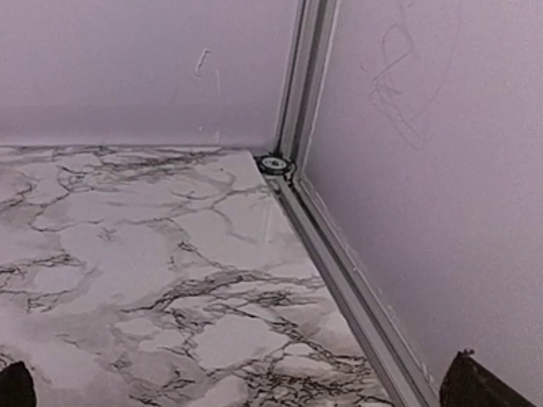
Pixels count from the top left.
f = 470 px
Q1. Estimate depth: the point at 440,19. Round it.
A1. Roughly 31 centimetres from the viewpoint.

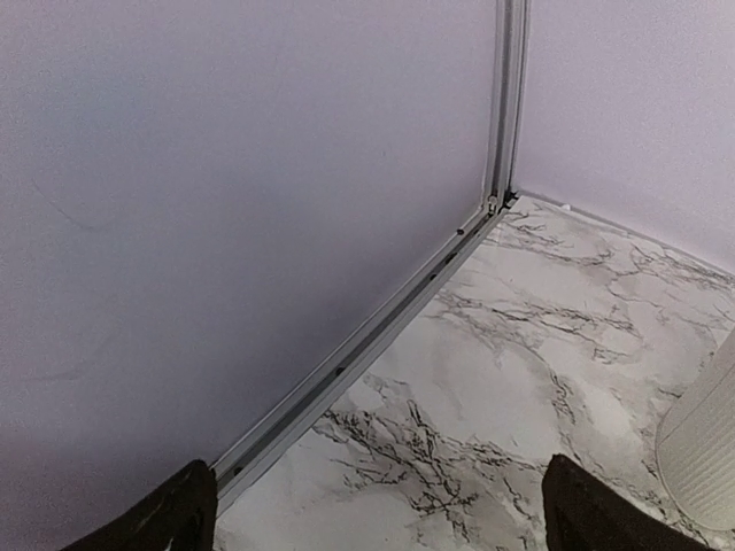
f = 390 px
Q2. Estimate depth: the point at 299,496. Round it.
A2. Roughly 20 centimetres from the viewpoint.

